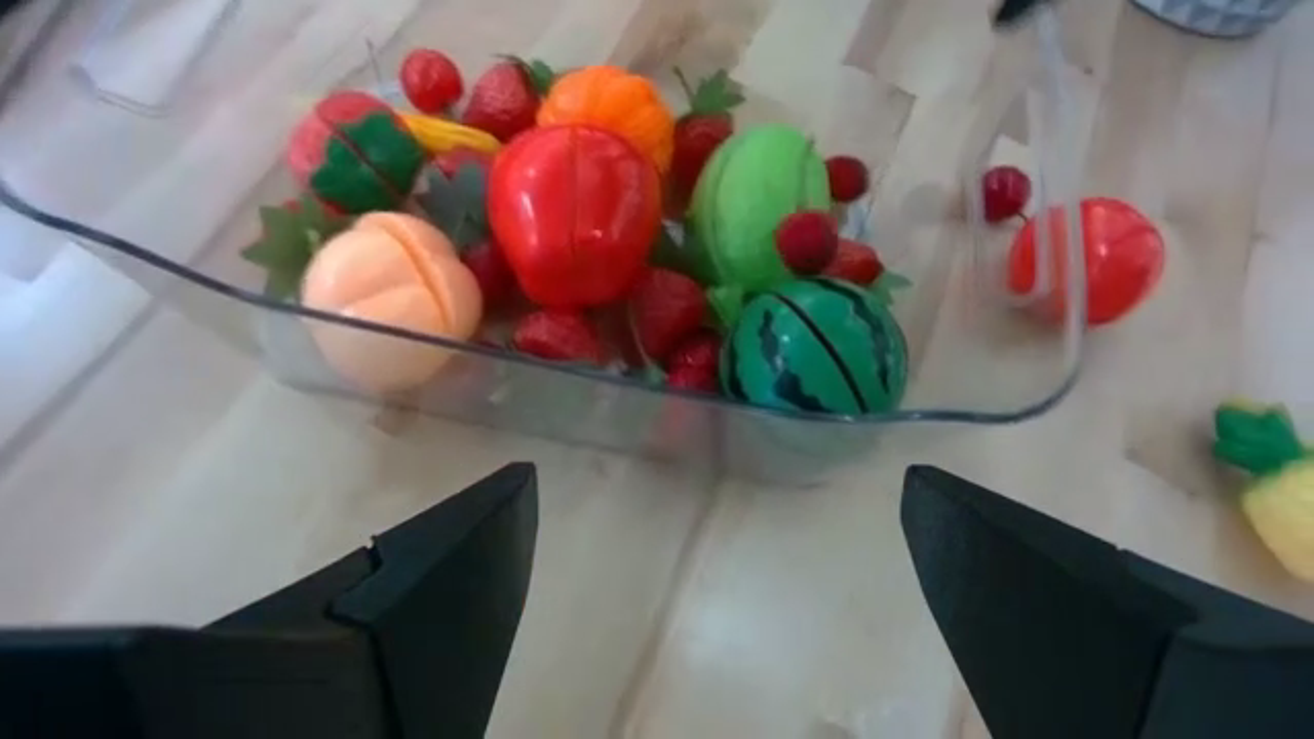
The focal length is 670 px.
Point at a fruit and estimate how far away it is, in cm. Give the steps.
Position in the image: (571, 181)
Edges: (573, 126), (573, 306)
Apparent size = 306 - 126 = 180 px
Real size ≈ 5.8 cm
Distance = focal length × real size / apparent size = 670 × 5.8 / 180 = 21.6 cm
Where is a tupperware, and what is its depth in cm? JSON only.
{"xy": [161, 91], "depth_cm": 27.2}
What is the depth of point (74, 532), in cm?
20.6
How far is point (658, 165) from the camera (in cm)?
24.8
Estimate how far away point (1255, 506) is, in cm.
24.9
